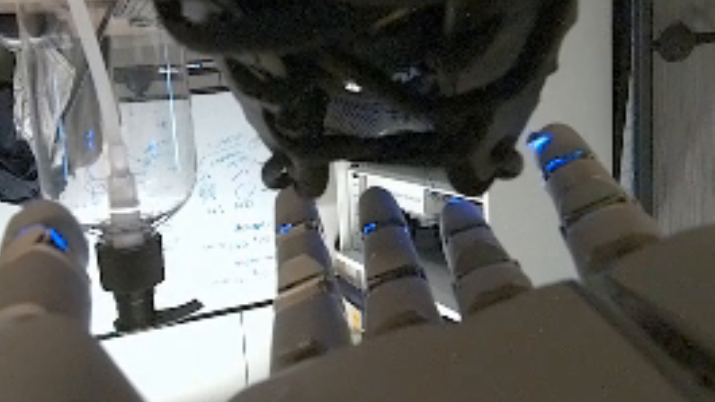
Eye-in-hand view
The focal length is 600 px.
**Question:** camera to the surface at (265, 249) distance pls
[m]
**Answer:** Its depth is about 2.30 meters.

**Question:** which is deeper the surface at (656, 209) or the surface at (90, 68)
**Answer:** The surface at (656, 209), by depth.

**Question:** Work out how far the surface at (265, 249) is from the surface at (4, 82). [m]
**Answer:** Looks like 1.15 meters.

**Question:** Of the surface at (4, 82) and the surface at (538, 271), which one is farther from the camera?
**Answer:** The surface at (538, 271), by depth.

**Question:** Estimate depth: the surface at (87, 84). [m]
**Answer:** Roughly 0.24 meters from the viewpoint.

